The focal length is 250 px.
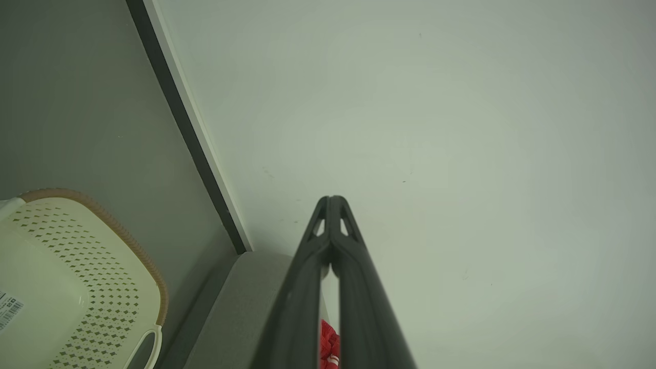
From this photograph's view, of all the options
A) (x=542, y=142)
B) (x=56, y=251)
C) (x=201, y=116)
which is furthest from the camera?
(x=201, y=116)

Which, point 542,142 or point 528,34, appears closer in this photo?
point 528,34

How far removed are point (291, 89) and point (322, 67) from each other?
8.3 centimetres

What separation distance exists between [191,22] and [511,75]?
643mm

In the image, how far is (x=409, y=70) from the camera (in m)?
0.487

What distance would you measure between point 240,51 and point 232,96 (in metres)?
0.098

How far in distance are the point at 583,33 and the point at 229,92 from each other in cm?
70.3

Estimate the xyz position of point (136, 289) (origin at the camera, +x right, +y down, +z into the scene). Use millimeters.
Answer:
(-293, 143, 362)

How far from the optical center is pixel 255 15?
48.3 centimetres

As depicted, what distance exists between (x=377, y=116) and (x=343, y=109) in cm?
7.5

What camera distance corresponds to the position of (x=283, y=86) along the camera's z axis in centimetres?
55.0

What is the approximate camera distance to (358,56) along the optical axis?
493 millimetres

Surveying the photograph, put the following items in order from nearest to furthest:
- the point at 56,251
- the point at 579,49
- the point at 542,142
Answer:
the point at 56,251, the point at 579,49, the point at 542,142

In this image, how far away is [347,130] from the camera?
558 mm

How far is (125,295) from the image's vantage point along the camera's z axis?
365mm

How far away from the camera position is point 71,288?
36.5 centimetres

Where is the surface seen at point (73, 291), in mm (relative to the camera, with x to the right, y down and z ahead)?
(-409, 154, 368)

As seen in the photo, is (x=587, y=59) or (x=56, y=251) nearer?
(x=56, y=251)

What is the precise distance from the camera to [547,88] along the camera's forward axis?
455mm

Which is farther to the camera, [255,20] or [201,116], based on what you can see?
[201,116]

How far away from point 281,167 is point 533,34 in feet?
1.883

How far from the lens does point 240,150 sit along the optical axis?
64.6 centimetres
